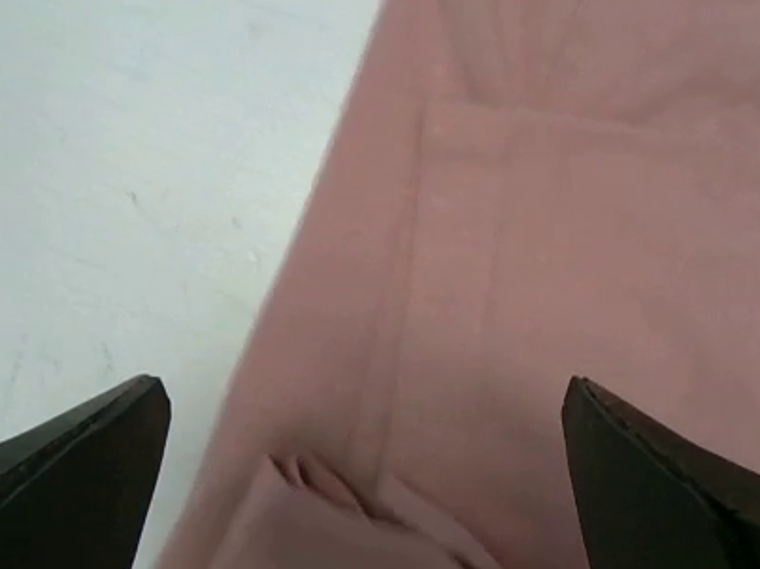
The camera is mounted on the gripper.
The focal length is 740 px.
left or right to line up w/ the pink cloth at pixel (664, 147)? Right
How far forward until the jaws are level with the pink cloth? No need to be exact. ~4 inches
